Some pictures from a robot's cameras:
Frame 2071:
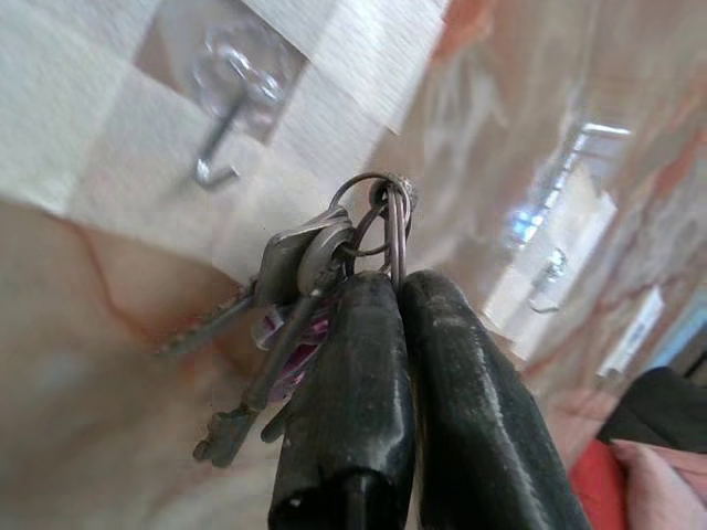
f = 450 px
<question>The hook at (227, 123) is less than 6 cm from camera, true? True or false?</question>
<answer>false</answer>
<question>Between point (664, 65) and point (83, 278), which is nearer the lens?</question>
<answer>point (83, 278)</answer>
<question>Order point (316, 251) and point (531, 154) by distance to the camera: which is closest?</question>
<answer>point (316, 251)</answer>
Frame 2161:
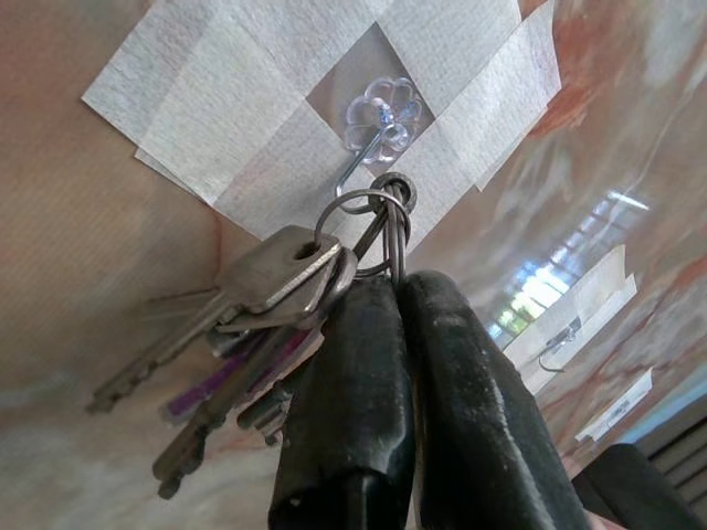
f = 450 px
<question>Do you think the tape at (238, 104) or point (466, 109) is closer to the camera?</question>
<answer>the tape at (238, 104)</answer>
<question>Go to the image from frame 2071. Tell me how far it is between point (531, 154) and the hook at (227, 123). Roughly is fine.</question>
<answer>~13 cm</answer>
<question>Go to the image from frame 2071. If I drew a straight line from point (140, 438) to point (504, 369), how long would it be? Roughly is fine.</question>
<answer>~10 cm</answer>
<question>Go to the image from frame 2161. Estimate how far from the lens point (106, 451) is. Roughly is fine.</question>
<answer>~13 cm</answer>
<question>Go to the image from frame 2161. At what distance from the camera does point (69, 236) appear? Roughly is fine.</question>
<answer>~9 cm</answer>
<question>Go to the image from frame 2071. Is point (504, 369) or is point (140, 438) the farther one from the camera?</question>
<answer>point (140, 438)</answer>
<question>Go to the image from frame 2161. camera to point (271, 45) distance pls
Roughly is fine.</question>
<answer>~9 cm</answer>
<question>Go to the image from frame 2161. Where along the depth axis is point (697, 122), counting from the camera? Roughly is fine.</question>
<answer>~19 cm</answer>
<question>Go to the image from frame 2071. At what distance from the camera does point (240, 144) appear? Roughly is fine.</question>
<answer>~10 cm</answer>
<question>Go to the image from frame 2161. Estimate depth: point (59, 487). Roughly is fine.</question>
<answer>~13 cm</answer>
